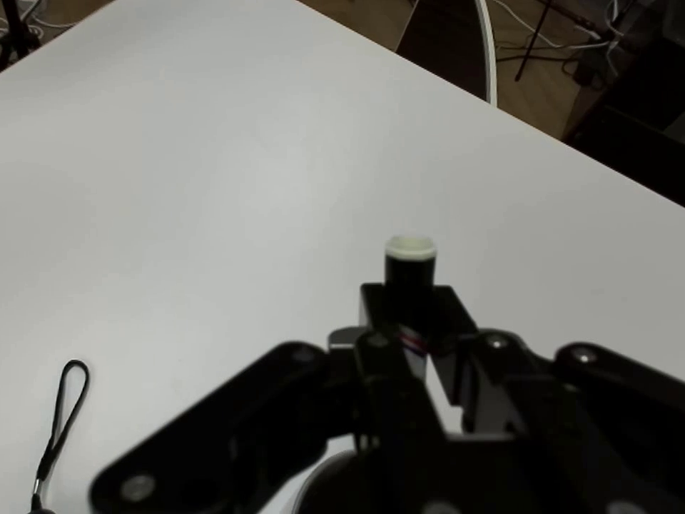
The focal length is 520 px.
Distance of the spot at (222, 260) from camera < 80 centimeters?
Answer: yes
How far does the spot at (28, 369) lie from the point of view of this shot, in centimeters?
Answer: 36.5 centimeters
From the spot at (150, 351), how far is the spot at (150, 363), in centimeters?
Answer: 1.0 centimeters
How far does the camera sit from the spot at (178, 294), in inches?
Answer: 16.8 inches
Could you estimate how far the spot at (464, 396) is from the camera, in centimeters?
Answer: 13.7 centimeters
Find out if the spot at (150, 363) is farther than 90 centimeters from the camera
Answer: no
